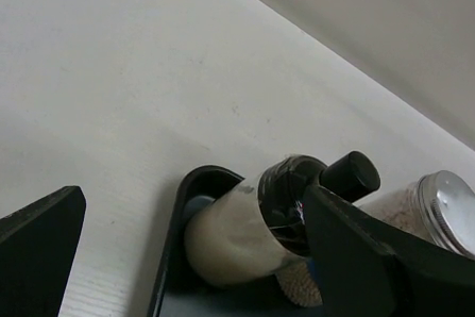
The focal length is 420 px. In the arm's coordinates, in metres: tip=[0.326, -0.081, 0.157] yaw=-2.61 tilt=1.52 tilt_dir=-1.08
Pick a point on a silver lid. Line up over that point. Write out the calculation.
Silver lid: pixel (459, 223)
Going straight down, the gripper lands at: (63, 296)
Offset right in the image ≈ 0.180 m
Offset up in the image ≈ 0.031 m
Image right, in the arm's axes = (cos(yaw), sin(yaw)) = (cos(-2.61), sin(-2.61)) = (-0.862, -0.507)
Image up, in the arm's axes = (-sin(yaw), cos(yaw)) = (0.507, -0.862)
Move = offset right * image right + offset up * image up = 0.180 * (-0.862, -0.507) + 0.031 * (0.507, -0.862) = (-0.139, -0.118) m
Target = tip + move = (0.326, -0.081) + (-0.139, -0.118) = (0.187, -0.199) m
Distance to move = sqrt((-0.139)^2 + (-0.118)^2) = 0.182 m
Already lined up (within 0.02 m)? 0.182 >= 0.02, so no
